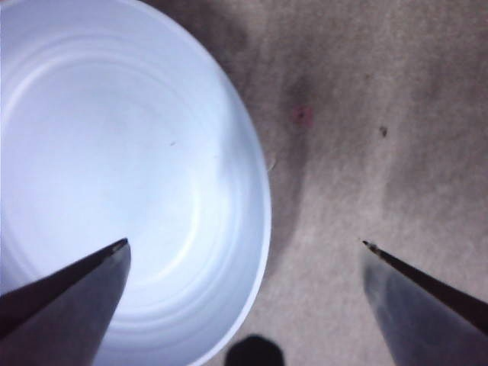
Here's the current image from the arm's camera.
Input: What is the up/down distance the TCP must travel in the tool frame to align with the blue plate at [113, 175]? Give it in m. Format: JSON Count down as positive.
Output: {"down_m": -0.005}
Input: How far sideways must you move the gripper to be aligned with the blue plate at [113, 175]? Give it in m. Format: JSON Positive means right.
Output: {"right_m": -0.077}
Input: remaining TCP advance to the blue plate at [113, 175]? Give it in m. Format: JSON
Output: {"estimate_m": 0.068}
